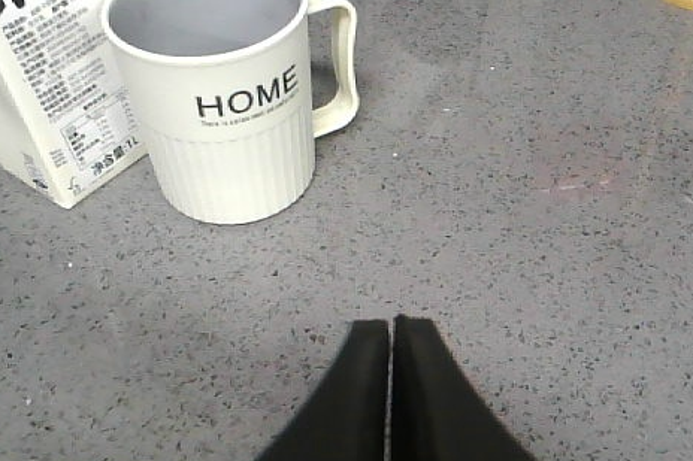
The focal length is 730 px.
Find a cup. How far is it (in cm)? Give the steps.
Pixel: (208, 38)
Edge pixels: (138, 118), (353, 41)
Size in the image = √((353 - 138)² + (118 - 41)²) = 228 px
Actual size ≈ 10.9 cm
Depth = focal length · actual size / size in the image = 730 · 10.9 / 228 = 34.9 cm
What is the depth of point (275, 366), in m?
0.292
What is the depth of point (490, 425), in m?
0.082
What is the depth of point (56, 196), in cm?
34.8
